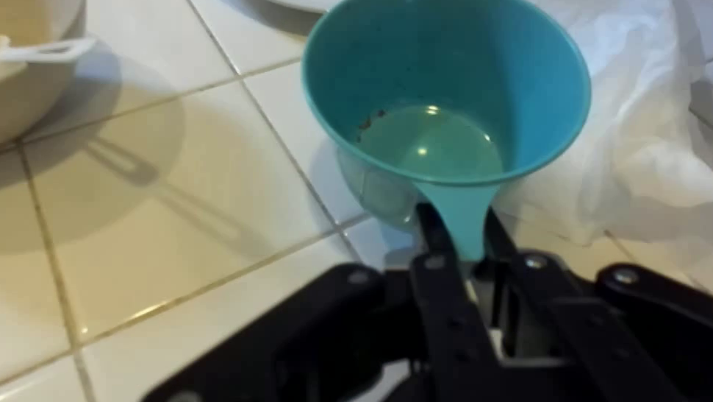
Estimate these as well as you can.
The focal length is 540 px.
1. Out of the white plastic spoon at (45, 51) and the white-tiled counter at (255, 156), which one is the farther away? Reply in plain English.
The white-tiled counter, by depth.
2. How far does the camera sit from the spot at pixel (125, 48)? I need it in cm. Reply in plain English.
Somewhere near 30.3cm.
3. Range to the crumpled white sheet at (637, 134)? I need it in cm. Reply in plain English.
Approximately 24.3cm.
